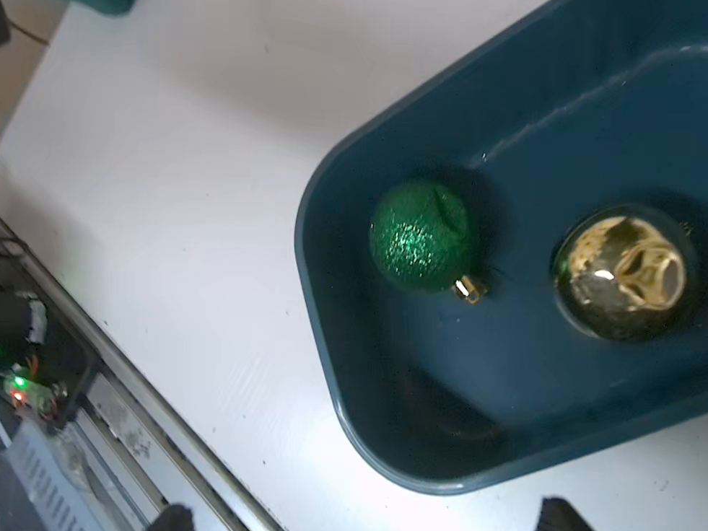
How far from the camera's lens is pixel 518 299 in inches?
10.10

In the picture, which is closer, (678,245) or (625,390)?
(678,245)

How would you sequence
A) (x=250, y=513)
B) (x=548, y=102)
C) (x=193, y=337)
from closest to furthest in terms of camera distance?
(x=548, y=102) → (x=250, y=513) → (x=193, y=337)

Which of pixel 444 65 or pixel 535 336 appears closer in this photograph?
pixel 535 336

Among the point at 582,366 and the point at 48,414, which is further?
the point at 48,414

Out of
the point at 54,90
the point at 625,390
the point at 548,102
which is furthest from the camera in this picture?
the point at 54,90

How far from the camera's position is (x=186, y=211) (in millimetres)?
387

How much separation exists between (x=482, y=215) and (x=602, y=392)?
0.343 ft

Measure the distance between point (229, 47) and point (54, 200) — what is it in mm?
229

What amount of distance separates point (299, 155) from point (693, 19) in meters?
0.23

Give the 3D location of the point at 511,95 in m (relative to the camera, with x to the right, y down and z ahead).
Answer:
(0.085, -0.086, 0.262)

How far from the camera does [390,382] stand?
0.28m

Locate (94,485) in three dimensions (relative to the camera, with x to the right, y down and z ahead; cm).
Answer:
(-19.1, 15.1, 35.8)

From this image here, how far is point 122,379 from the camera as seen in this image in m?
0.38

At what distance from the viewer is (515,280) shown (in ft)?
0.85

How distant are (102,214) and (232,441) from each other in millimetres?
240

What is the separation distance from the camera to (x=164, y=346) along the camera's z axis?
1.193ft

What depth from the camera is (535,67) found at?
9.83 inches

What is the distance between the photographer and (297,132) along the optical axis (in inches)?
13.89

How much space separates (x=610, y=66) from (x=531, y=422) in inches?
6.98

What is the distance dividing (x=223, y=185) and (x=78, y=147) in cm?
20.6

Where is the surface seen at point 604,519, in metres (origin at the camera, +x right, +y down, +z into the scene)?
(0.113, 0.107, 0.220)

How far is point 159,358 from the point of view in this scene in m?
0.36
